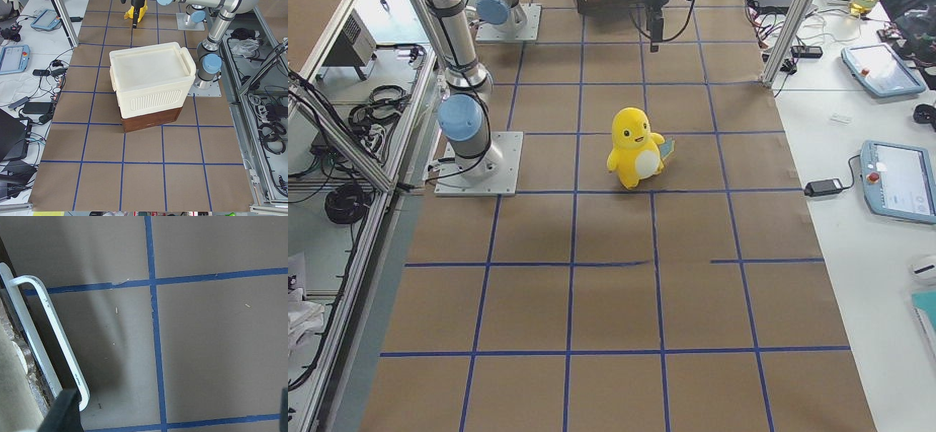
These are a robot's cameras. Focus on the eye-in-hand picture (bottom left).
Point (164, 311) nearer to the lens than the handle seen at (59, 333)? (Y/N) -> N
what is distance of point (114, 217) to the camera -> 49.7 cm
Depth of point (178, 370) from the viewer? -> 53.1 cm
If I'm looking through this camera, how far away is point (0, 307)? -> 33.8 cm
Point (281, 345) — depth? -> 52.0 cm
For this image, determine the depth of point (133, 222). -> 49.7 cm
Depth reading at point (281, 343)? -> 52.0 cm
